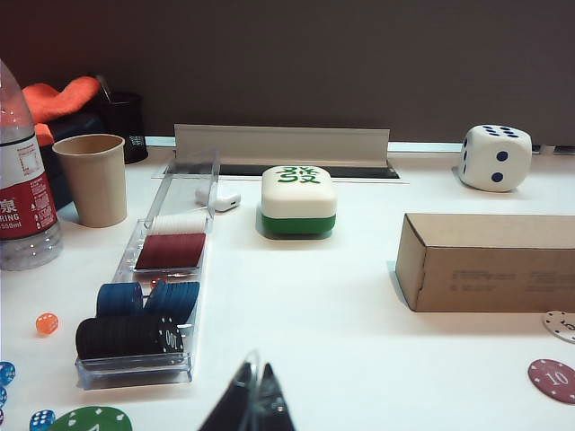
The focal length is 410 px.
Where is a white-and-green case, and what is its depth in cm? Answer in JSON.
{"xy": [298, 200], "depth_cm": 44.7}
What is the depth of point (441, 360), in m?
0.32
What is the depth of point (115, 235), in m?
0.47
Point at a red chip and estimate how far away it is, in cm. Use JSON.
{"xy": [552, 380], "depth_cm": 29.9}
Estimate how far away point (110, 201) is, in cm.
47.5
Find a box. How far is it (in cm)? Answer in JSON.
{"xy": [490, 260], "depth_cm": 34.2}
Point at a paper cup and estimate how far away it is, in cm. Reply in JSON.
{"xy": [92, 178], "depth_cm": 45.0}
